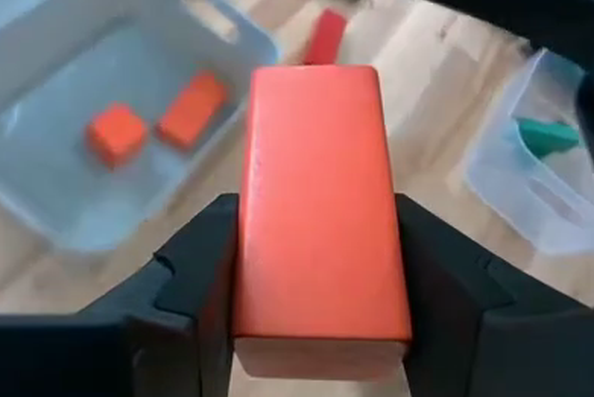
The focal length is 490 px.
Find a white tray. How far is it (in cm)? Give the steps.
Location: (3, 99)
Edges: (17, 18), (192, 168)
Apparent size = √((192 − 17)² + (168 − 18)²) = 230 px
Physical size ≈ 15.3 cm
Depth = focal length × physical size ÷ apparent size = 490 × 15.3 ÷ 230 = 32.6 cm
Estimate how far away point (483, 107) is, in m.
0.508
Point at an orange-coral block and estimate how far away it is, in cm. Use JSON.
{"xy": [316, 200], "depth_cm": 9.5}
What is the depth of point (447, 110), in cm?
48.9
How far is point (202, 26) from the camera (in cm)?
37.4
